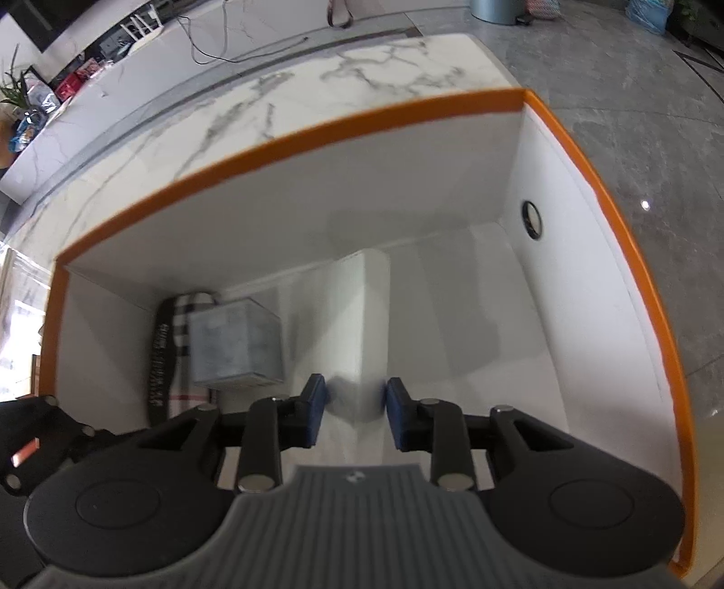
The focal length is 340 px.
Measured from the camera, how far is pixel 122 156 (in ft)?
1.248

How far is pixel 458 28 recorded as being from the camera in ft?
3.165

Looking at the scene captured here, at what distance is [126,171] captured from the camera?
0.360 metres

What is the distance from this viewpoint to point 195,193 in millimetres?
146

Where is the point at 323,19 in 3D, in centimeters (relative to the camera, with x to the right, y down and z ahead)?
(-14.5, -123.6, 107.8)

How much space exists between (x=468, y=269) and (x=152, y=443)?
19.9cm

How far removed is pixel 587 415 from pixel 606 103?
1.134m

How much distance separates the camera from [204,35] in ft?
3.336

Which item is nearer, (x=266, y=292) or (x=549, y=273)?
(x=549, y=273)

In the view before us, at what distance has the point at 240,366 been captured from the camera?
0.581ft

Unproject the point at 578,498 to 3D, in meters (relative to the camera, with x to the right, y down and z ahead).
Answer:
(0.042, 0.037, 0.046)

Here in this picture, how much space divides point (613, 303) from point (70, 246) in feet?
0.937

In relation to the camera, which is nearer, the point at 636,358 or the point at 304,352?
the point at 636,358

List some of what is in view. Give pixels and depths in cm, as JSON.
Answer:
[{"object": "orange-rimmed white box", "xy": [602, 181], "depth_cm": 9.7}, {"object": "white rectangular block", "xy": [362, 326], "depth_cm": 13.5}]

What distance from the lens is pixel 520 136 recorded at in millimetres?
142

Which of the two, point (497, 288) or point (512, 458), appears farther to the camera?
point (497, 288)

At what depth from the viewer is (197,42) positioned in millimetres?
1044

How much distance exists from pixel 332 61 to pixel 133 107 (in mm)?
1605
